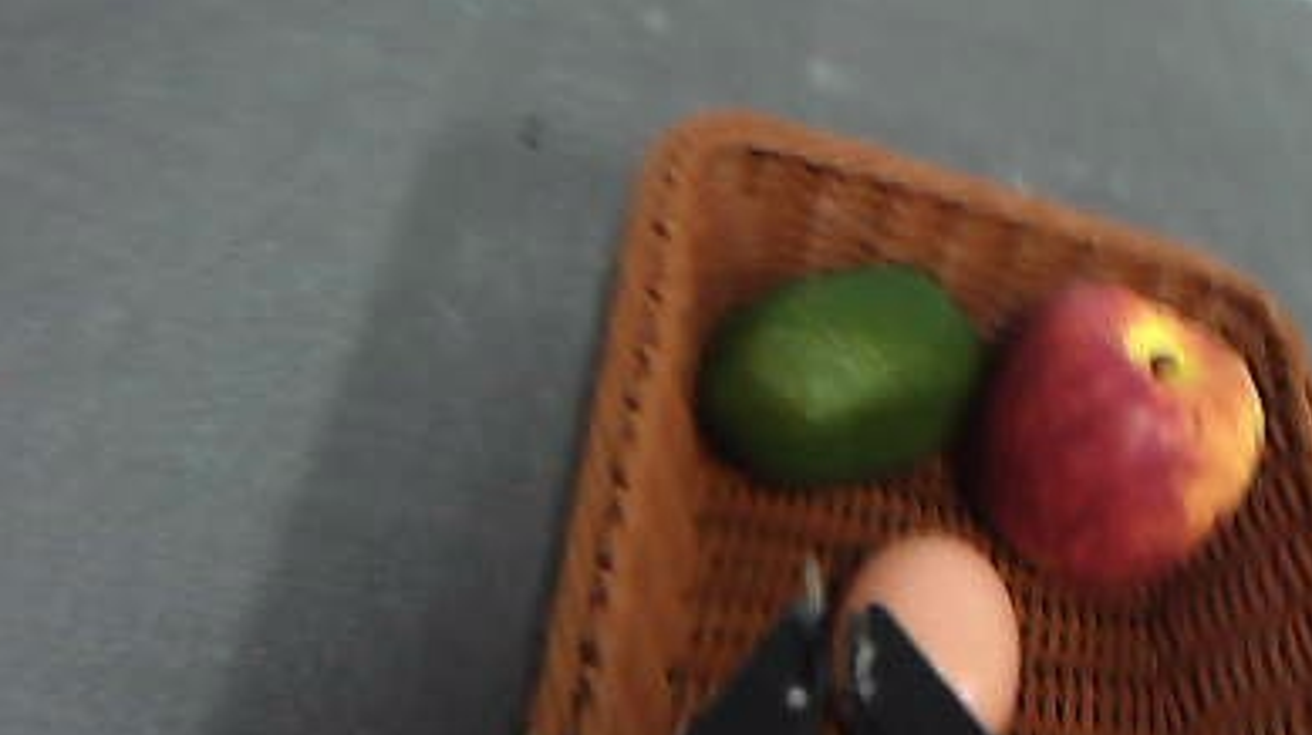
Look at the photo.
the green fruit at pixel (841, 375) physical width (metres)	0.074
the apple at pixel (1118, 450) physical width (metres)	0.067
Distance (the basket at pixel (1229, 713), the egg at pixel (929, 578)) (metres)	0.092
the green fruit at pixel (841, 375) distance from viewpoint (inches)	14.7
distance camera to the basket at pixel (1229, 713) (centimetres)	38.3
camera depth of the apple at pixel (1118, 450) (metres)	0.373
